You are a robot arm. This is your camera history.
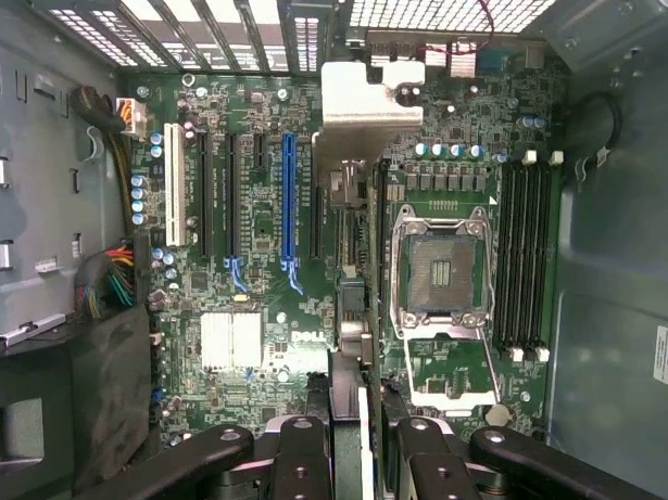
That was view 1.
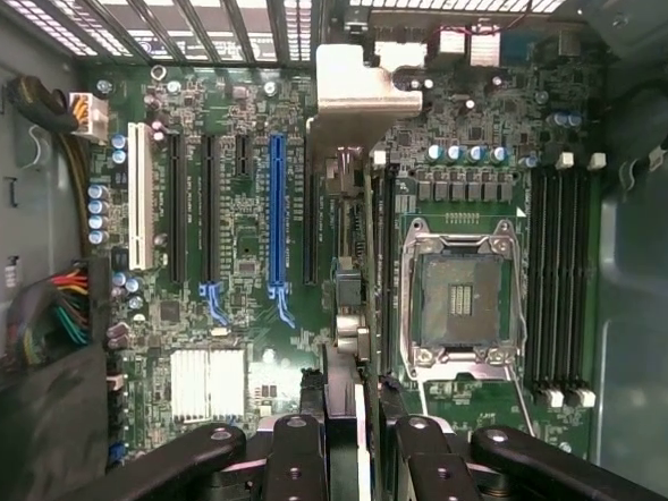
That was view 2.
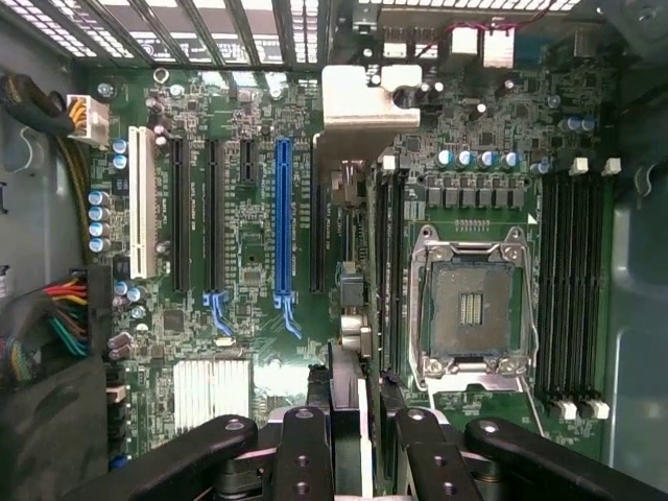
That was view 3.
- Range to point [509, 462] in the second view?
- Point [509, 462] in the second view sits about 9.4 cm away.
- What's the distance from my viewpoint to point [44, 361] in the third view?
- About 19.5 cm from the camera.
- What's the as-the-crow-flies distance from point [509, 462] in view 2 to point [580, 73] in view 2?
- My estimate is 27.4 cm.
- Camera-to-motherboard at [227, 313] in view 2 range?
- 27.8 cm or so.
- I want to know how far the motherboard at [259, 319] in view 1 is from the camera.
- Roughly 32.0 cm.
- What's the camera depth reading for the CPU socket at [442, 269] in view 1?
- It's 32.6 cm away.
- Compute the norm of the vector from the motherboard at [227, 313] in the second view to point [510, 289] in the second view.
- Straight line: 18.0 cm.
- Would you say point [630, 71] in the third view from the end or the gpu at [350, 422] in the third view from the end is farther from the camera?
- Point [630, 71] in the third view from the end is farther.
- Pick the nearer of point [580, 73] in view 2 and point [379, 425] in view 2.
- Point [379, 425] in view 2 is nearer.
